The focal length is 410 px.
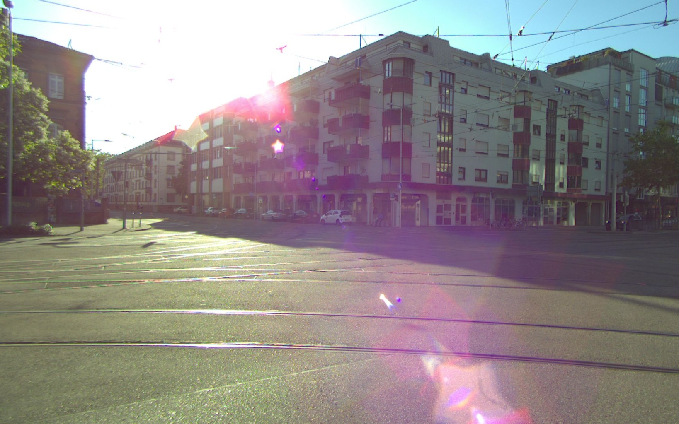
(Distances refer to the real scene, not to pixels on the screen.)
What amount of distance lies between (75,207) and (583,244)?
3163 centimetres

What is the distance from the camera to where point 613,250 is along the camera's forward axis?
16.0m

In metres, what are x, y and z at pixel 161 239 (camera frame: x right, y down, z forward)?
(-6.96, 1.02, 15.90)

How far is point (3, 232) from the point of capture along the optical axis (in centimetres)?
1853

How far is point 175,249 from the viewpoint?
42.9ft

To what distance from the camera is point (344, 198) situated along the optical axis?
158 feet

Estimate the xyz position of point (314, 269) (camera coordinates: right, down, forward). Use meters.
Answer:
(-0.59, 1.31, 9.68)

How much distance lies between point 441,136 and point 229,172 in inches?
1408

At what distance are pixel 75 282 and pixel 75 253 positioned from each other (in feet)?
15.5

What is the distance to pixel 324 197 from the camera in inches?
1997

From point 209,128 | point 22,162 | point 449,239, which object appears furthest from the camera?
point 209,128

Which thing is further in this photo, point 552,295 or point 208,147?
point 208,147

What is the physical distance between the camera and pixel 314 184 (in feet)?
148

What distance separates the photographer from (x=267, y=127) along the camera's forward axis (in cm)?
5424

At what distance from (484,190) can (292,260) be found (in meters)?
36.0

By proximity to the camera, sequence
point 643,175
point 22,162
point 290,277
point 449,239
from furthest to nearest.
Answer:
point 643,175 > point 22,162 > point 449,239 > point 290,277

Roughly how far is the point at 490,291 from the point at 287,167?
44.4 meters

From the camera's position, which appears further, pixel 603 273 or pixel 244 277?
pixel 603 273

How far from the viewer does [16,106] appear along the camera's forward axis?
2500 cm

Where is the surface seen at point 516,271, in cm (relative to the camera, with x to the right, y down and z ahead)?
(435, 141, 1007)

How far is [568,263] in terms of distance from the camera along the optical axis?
11.5 m

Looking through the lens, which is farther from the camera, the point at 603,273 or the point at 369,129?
the point at 369,129

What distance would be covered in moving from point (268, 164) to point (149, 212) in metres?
16.8
